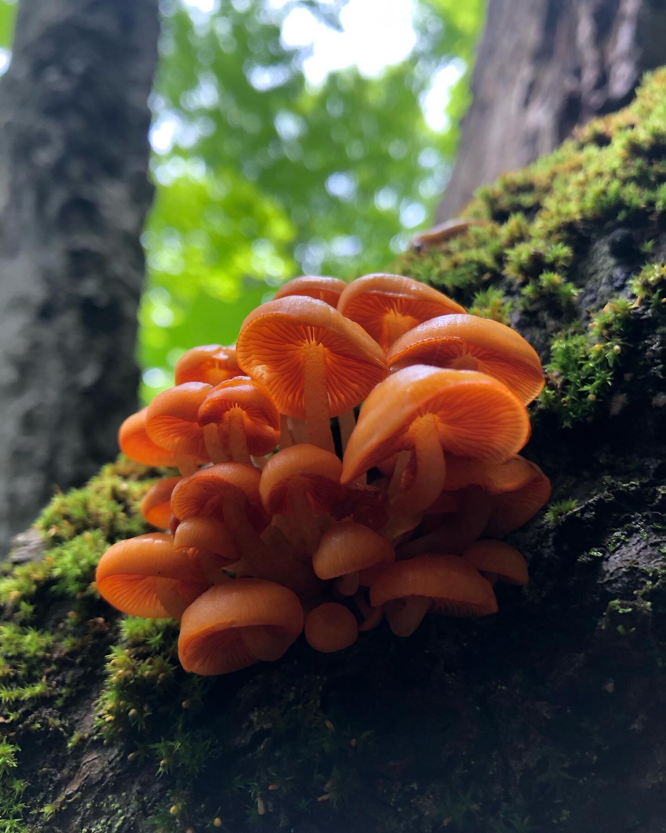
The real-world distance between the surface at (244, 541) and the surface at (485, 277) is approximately 0.07 metres.
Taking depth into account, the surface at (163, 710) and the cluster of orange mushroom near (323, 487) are 0.04 metres apart.
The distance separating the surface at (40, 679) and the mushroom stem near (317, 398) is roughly 0.07 metres.
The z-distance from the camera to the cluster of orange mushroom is 0.11 metres.
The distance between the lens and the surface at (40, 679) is 0.12 metres.
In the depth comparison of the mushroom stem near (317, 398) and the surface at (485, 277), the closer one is the mushroom stem near (317, 398).
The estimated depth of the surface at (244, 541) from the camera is 0.11 metres.
